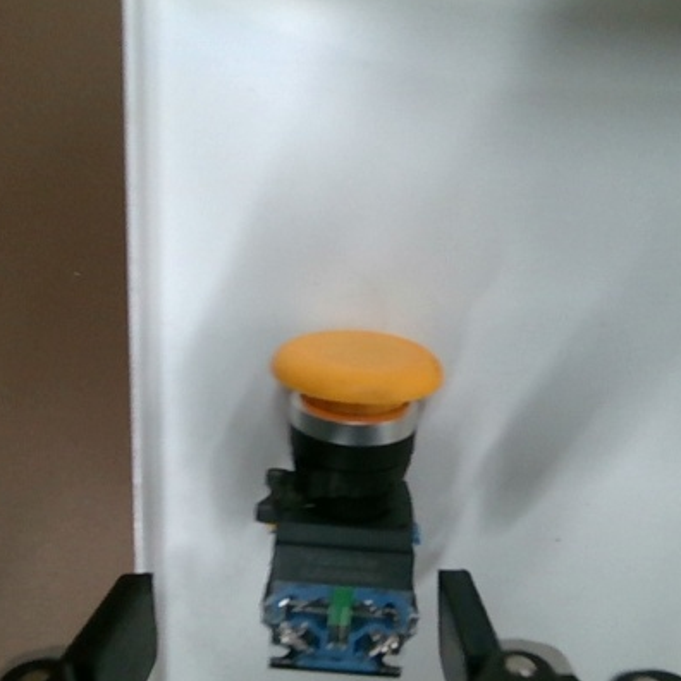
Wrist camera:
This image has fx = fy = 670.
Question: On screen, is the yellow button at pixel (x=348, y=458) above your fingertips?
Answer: yes

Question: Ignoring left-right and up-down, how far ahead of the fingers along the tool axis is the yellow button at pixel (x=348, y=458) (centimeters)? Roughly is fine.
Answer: 2 cm

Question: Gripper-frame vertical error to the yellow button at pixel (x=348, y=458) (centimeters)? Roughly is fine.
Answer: up by 3 cm

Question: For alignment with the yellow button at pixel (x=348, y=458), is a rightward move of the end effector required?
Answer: yes

